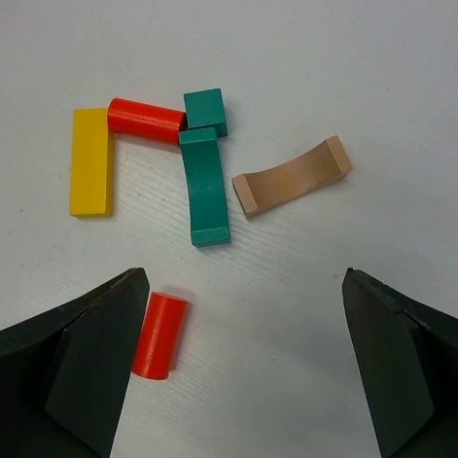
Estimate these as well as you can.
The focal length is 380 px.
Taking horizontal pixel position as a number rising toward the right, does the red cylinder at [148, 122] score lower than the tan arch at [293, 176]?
Yes

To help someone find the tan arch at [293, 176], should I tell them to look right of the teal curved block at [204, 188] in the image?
Yes

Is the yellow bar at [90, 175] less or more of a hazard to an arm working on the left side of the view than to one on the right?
More

